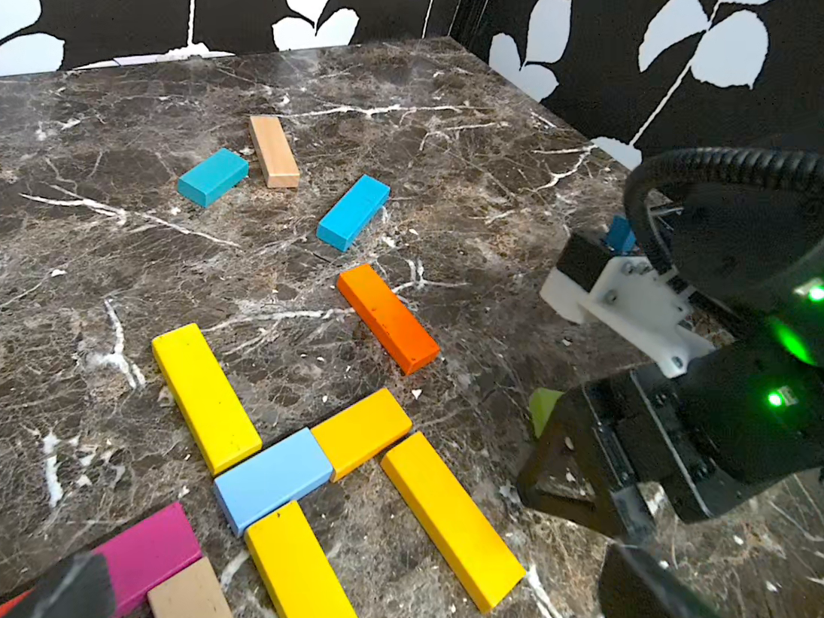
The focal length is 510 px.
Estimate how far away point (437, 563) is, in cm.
28.2
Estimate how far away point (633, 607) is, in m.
0.085
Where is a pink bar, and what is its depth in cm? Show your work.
Location: (157, 546)
Edges: (127, 529), (159, 583)
Apparent size = sqrt((159 - 127)^2 + (583 - 529)^2) = 63 px
Actual size: about 2.8 cm
Distance = focal length * actual size / apparent size = 510 * 2.8 / 63 = 22.7 cm
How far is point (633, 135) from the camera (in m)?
0.705
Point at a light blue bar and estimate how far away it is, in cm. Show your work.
Location: (287, 470)
Edges: (224, 509), (321, 449)
Apparent size = sqrt((321 - 224)^2 + (509 - 449)^2) = 114 px
Actual size: about 6.0 cm
Distance = focal length * actual size / apparent size = 510 * 6.0 / 114 = 26.8 cm
